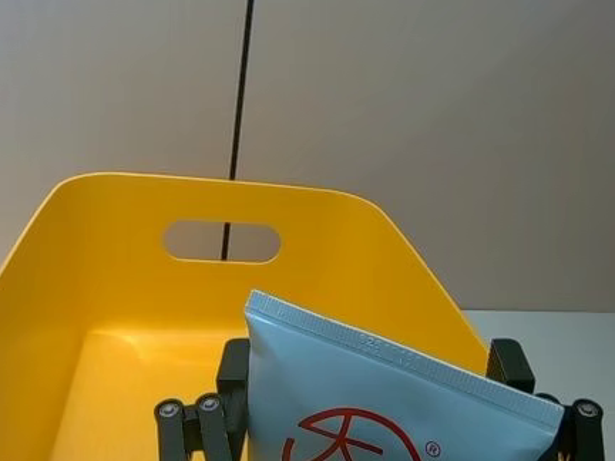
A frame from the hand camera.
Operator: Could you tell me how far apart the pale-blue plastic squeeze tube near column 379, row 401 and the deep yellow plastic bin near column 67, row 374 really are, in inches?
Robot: 10.2 inches.
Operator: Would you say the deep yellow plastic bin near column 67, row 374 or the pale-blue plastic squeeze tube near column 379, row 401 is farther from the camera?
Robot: The deep yellow plastic bin.
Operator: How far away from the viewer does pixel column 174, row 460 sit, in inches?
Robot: 5.2 inches.
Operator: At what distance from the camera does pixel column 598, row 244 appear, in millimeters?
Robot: 493 millimeters.
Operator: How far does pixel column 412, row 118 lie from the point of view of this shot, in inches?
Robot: 16.2 inches.
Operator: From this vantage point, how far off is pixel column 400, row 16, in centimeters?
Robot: 37.9 centimeters.
